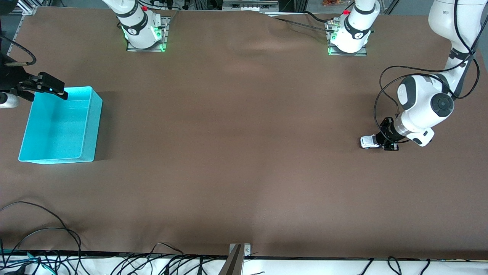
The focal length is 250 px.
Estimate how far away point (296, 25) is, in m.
1.297
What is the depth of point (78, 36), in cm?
128.5
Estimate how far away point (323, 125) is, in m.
1.124
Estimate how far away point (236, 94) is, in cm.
117.2
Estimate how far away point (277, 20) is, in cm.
127.1
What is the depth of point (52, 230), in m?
0.979
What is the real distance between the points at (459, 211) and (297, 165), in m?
0.674
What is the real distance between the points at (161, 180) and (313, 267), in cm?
69.6
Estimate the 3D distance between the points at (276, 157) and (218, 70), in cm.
51.0
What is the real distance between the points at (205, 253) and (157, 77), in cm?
82.0
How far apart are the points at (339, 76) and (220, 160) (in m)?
0.701
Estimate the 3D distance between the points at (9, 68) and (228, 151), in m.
0.734
